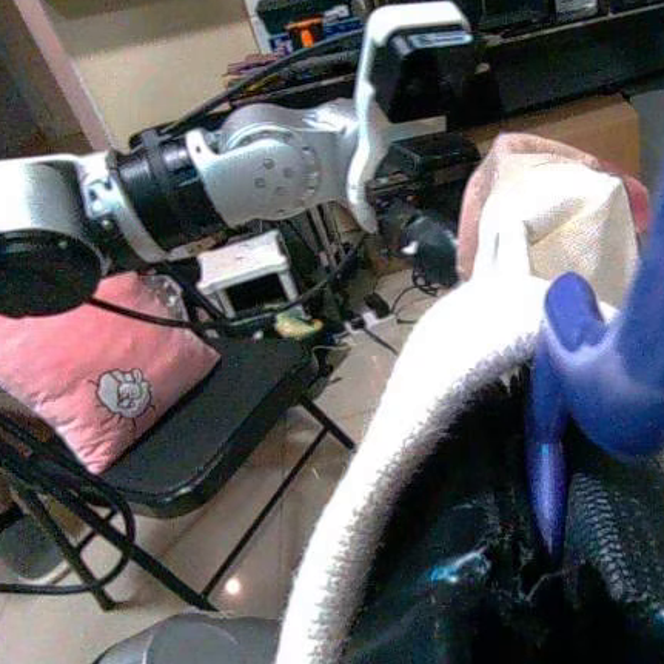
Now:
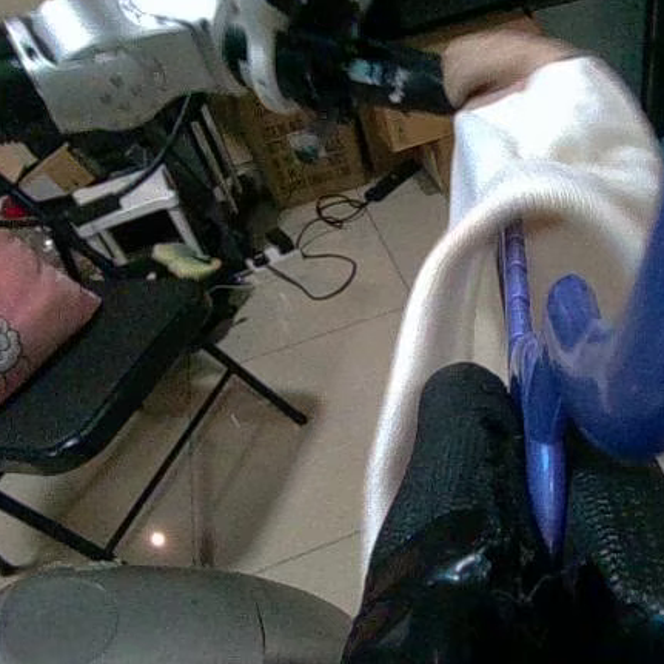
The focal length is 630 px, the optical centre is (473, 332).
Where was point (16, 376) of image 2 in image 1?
[143, 423]
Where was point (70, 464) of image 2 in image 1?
[181, 510]
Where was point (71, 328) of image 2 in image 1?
[192, 382]
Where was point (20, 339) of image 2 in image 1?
[151, 389]
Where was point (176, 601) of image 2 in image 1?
hidden
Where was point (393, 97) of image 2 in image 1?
moved
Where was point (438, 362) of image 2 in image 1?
hidden
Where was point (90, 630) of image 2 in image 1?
out of view
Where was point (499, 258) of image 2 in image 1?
out of view
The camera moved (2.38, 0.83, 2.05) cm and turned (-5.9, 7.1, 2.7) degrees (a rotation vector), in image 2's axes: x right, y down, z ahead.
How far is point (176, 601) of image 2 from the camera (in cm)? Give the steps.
Same point in image 1: hidden, so can't triangulate
Depth by eye ≈ 34.6 cm
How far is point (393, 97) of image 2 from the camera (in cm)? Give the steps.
Same point in image 1: it moved, so can't triangulate
Depth by eye ≈ 31.1 cm
